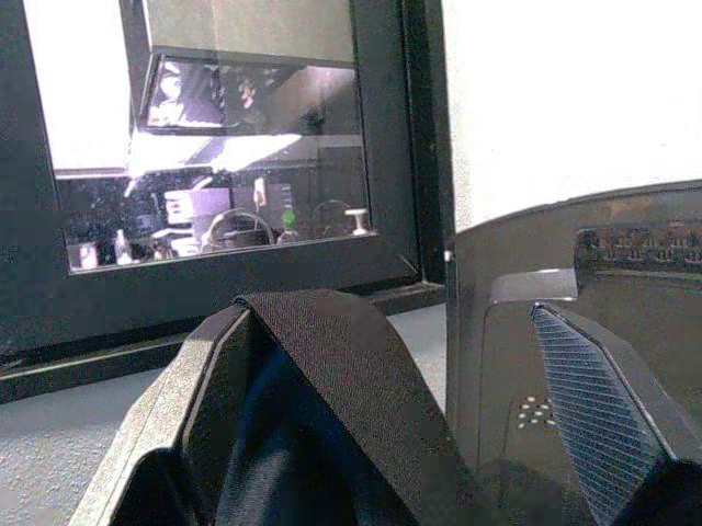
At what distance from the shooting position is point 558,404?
101 mm

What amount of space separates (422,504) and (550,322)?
51mm

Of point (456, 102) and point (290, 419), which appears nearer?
point (290, 419)

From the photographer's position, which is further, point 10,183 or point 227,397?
point 10,183

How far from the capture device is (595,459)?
8.4 centimetres

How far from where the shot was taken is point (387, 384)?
10.6cm

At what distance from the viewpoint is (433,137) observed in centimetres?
57.7

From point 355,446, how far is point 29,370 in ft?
1.260

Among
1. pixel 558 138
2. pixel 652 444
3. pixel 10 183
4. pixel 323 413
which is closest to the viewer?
pixel 652 444

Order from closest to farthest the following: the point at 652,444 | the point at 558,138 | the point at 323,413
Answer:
the point at 652,444
the point at 323,413
the point at 558,138

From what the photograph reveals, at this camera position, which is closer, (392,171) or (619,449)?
(619,449)

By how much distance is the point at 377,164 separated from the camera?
23.37 inches

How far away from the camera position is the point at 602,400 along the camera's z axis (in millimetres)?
83

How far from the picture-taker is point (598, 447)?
0.083 metres

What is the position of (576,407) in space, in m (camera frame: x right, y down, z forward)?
(0.047, 0.031, 0.093)

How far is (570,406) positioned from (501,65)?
538mm

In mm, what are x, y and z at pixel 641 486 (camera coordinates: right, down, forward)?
(46, 36, 70)

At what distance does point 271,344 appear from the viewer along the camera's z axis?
0.366ft

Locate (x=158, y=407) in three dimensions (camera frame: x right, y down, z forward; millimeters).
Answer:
(-31, 24, 71)

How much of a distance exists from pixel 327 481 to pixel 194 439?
4.7 centimetres

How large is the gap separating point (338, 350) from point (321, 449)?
2.5 centimetres

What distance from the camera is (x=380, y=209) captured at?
59.4cm

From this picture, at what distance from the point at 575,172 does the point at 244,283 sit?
0.384 metres
